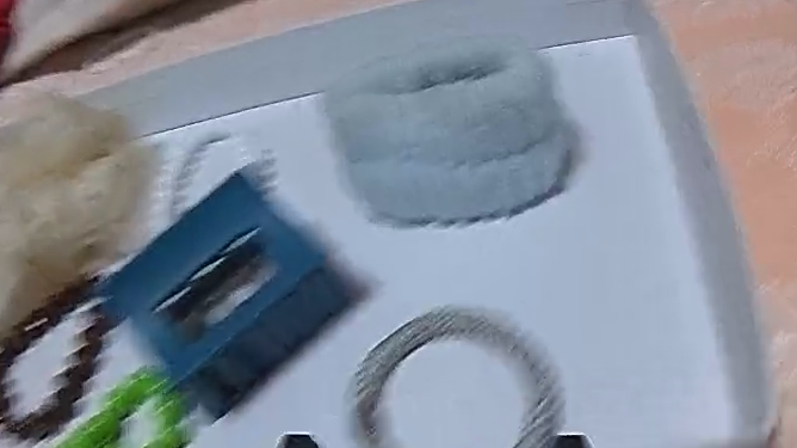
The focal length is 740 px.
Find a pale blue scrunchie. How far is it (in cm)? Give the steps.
Pixel: (451, 135)
Edge pixels: (341, 166), (565, 107)
Span in the image = sqrt((565 - 341)^2 + (166 - 107)^2) = 232 px
Physical span: about 7.7 cm
Distance from the camera = focal length * physical span / span in the image = 740 * 7.7 / 232 = 24.6 cm
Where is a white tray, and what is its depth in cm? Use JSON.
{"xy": [702, 189], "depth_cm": 20.9}
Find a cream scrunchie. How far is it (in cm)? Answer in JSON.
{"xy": [39, 201], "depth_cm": 27.2}
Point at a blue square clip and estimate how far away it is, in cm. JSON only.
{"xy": [236, 302], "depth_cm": 22.3}
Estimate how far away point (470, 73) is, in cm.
23.1
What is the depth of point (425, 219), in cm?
24.5
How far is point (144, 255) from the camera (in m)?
0.218
